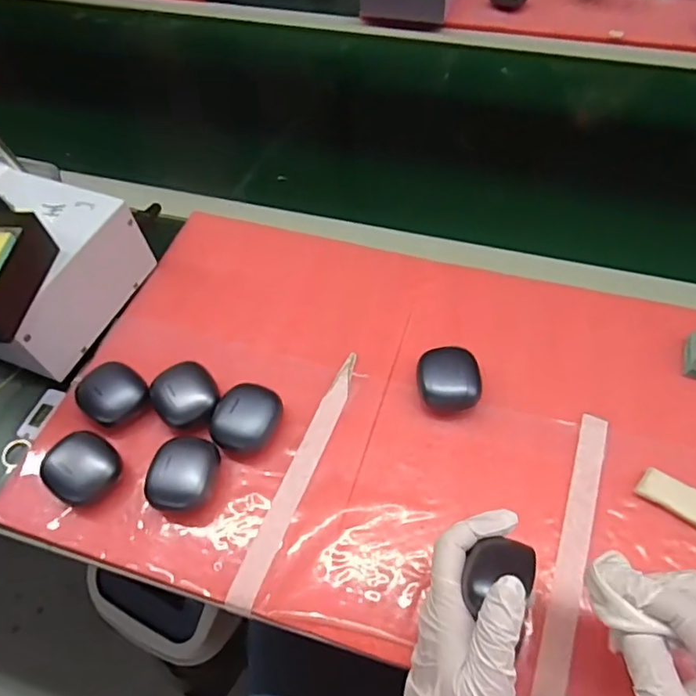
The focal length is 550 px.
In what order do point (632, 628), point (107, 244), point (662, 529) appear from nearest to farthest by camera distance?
point (632, 628), point (662, 529), point (107, 244)

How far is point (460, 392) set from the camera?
1.396 ft

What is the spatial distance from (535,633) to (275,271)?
15.01 inches

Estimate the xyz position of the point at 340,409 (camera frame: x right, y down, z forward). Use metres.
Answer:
(-0.006, 0.051, 0.452)

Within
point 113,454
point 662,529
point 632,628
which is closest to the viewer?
point 632,628

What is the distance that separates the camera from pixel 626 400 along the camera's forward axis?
44.0cm

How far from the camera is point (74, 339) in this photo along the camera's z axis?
48.9cm

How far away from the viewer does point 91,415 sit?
0.444 metres

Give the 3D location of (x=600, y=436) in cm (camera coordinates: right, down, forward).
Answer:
(19.8, 6.9, 42.1)

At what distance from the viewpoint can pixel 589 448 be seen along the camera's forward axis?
41.6 cm

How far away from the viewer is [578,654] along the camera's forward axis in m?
0.341

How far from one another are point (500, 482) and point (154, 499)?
25.7 centimetres

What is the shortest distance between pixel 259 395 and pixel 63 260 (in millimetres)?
199

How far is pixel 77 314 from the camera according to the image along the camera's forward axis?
482 mm

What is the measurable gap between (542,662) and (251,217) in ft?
1.618

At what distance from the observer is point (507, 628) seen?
0.879 feet

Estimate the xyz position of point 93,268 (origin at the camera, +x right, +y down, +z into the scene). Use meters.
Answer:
(-0.222, -0.069, 0.485)

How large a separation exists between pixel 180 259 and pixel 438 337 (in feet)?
0.897

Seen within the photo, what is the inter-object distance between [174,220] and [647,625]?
1.760ft

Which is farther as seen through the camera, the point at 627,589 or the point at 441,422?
the point at 441,422

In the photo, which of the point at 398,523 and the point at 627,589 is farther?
the point at 398,523

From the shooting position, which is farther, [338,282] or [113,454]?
[338,282]

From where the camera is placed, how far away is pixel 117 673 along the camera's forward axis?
115.6cm
